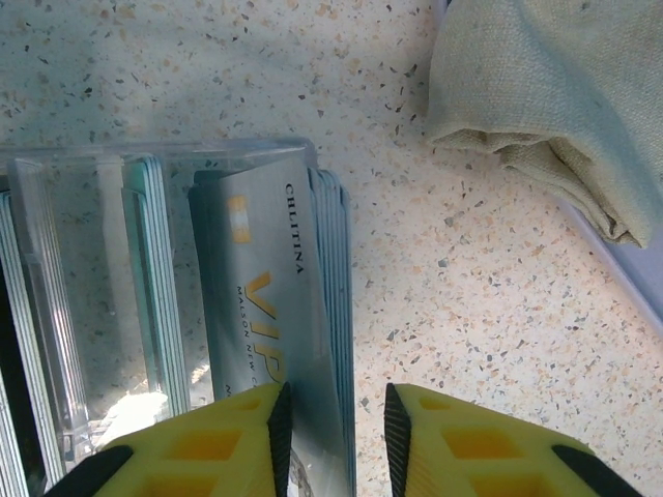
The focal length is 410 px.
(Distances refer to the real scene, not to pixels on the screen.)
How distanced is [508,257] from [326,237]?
0.382 ft

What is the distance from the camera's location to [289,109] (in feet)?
0.48

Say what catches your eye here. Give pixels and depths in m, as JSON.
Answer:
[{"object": "crumpled pale cloth", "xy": [539, 104], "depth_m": 0.104}, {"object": "pale grey cards", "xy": [275, 300], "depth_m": 0.093}]

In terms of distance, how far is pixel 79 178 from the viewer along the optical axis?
13.8cm

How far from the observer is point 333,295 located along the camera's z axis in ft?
0.28

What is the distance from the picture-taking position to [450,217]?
16.4cm

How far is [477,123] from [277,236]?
0.07 metres

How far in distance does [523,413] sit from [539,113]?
0.15 metres

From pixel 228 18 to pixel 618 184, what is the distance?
0.447 ft

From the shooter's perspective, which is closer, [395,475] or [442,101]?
[395,475]

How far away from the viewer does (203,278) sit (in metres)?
0.14

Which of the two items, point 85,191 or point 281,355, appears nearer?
point 281,355

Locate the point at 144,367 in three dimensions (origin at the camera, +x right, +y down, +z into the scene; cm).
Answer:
(-7.3, 4.4, 15.5)

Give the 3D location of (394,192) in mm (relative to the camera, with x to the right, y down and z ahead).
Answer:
(24, -24, 158)

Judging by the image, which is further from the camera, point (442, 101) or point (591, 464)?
point (442, 101)

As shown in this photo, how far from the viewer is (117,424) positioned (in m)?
0.16

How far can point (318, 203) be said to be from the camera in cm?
8.1

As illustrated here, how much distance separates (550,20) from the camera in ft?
0.38
